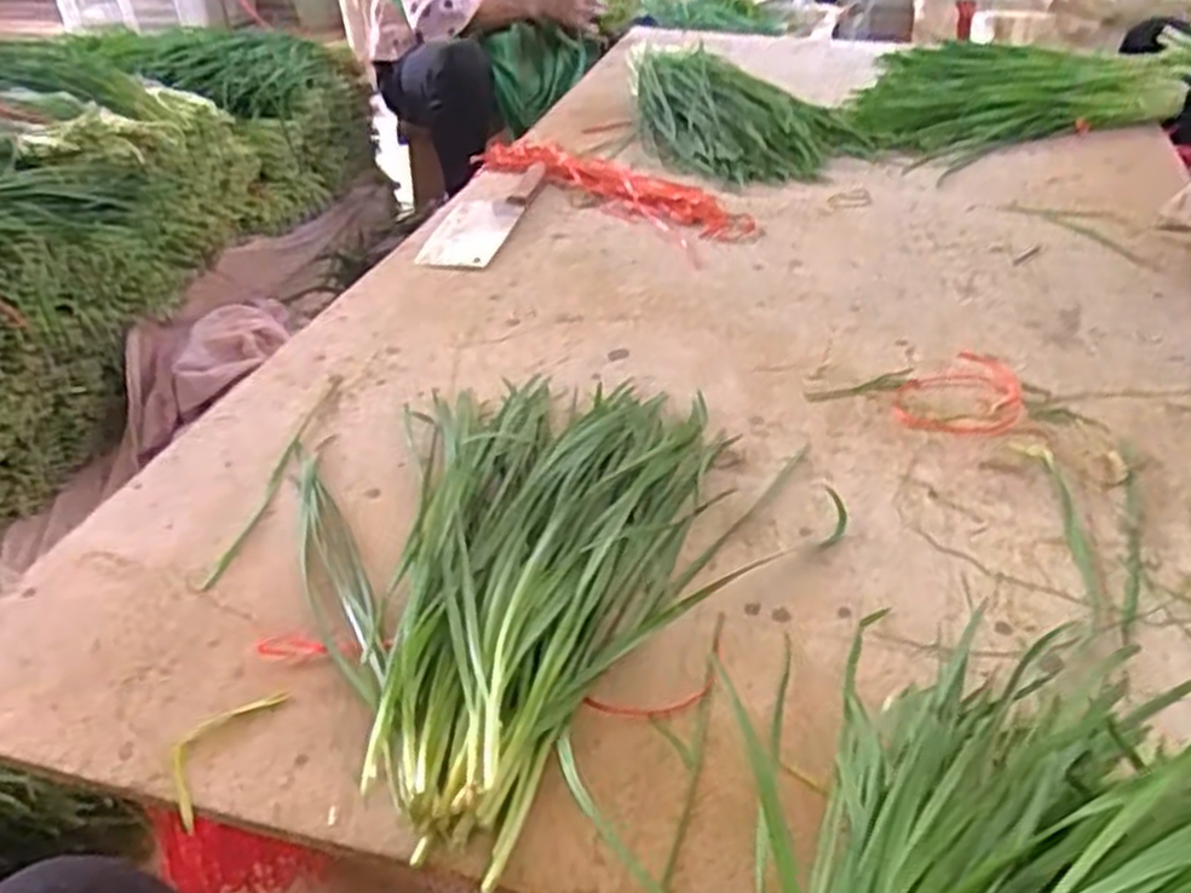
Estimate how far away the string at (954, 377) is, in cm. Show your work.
Edge pixels: (897, 392), (1026, 409)
Real size ≈ 11.1 cm
Size in the image = √((1026 - 897)² + (409 - 392)²) = 130 px
Focal length ≈ 960 px
Depth = focal length × real size / size in the image = 960 × 11.1 / 130 = 82.0 cm
